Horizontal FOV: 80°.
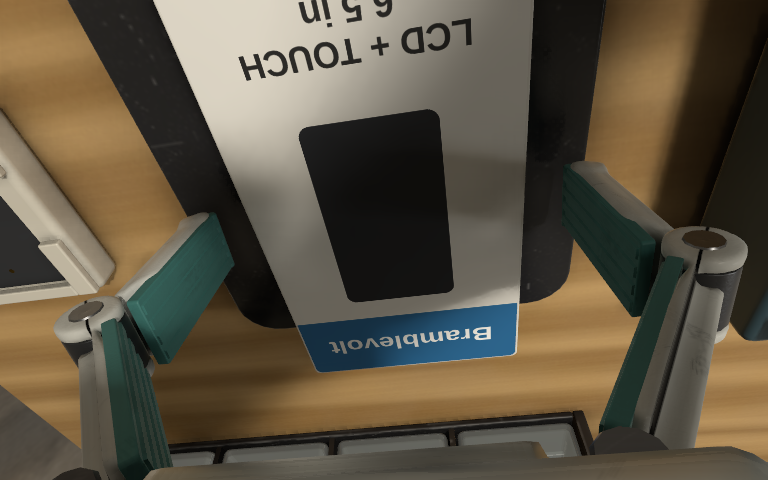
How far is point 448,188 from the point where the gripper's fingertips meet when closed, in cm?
2.7

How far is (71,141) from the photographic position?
0.197 meters

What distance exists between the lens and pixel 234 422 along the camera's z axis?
35.1 centimetres

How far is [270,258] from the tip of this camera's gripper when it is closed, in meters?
0.049

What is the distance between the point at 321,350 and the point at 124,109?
135 millimetres

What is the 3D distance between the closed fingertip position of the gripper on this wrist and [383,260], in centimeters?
1.7

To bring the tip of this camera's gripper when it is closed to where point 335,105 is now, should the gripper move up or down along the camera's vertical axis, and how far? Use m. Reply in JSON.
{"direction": "up", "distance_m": 0.035}

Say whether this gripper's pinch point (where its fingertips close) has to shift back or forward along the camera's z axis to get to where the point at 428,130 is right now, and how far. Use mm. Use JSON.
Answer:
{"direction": "back", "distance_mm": 27}

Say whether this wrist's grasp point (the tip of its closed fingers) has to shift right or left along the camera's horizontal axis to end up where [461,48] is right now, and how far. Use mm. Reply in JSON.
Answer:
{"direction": "right", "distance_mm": 21}

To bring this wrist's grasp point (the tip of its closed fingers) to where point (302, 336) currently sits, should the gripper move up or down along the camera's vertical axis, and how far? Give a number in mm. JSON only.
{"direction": "down", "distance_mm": 51}

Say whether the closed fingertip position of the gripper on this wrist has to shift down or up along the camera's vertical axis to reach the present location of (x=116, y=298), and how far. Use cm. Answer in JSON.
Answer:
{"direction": "down", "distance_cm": 2.3}

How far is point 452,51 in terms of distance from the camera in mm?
130

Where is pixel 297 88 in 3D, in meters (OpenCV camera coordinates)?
(-0.026, -0.045, 0.137)

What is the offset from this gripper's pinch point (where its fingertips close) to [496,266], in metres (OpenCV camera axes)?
(0.044, 0.017, 0.012)

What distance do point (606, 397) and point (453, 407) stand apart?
10.9 cm

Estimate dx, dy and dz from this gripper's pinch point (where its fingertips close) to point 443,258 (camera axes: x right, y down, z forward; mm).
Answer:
(22, 14, 9)

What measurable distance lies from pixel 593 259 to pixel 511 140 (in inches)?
1.81

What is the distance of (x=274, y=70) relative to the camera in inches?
5.24

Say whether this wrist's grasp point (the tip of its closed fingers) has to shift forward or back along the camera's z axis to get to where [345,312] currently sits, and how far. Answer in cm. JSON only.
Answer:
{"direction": "forward", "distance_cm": 3.0}

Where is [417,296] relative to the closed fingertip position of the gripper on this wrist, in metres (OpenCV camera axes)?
(0.013, 0.030, 0.023)
